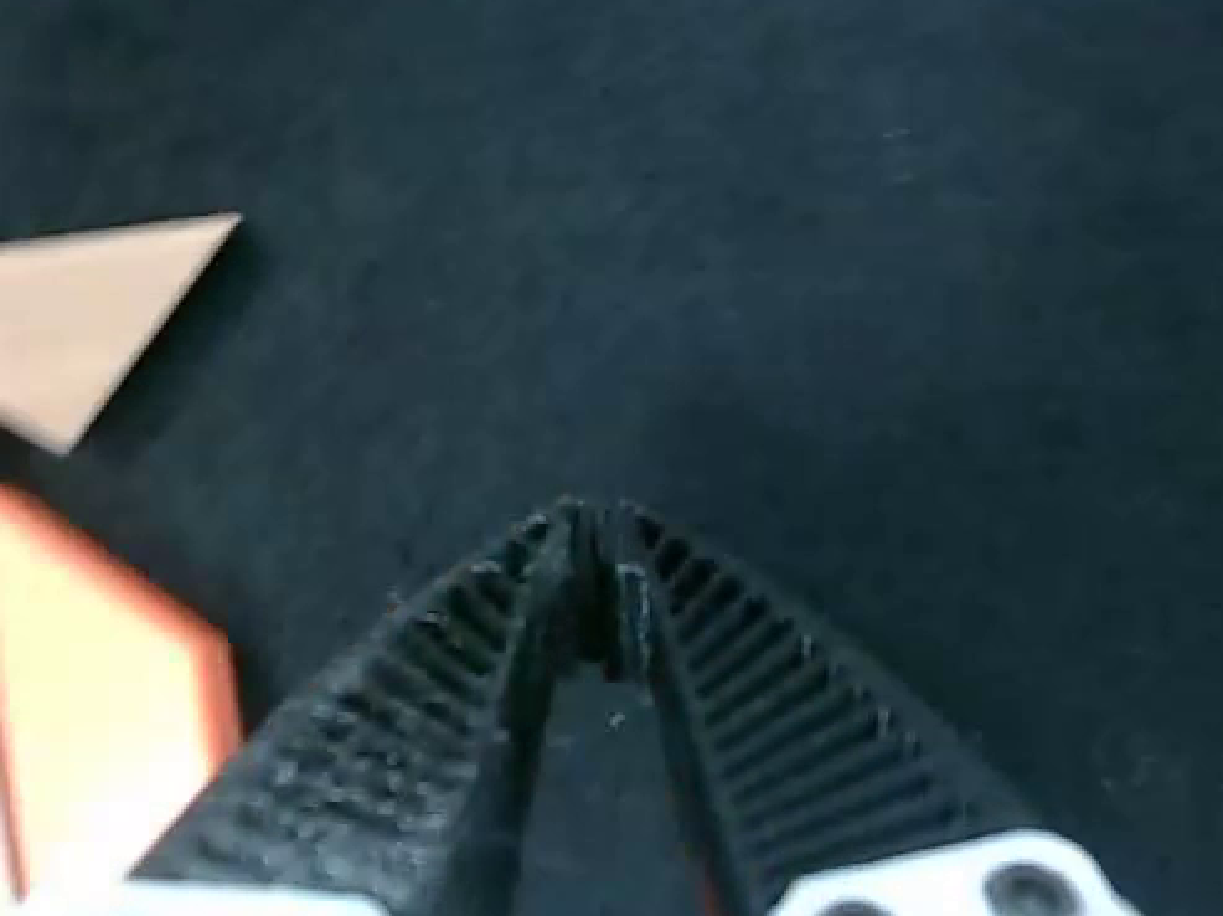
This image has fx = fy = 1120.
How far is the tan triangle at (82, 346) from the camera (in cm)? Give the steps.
Physical span ≈ 2.6 cm
Endpoints: (68, 234), (93, 423)
Span in pixels = √((93 − 68)² + (423 − 234)²) = 191 px
Depth = focal length × physical span ÷ span in pixels = 1120 × 2.6 ÷ 191 = 15.2 cm
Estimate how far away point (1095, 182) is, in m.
0.159
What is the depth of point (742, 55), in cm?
16.0
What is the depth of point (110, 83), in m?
0.155
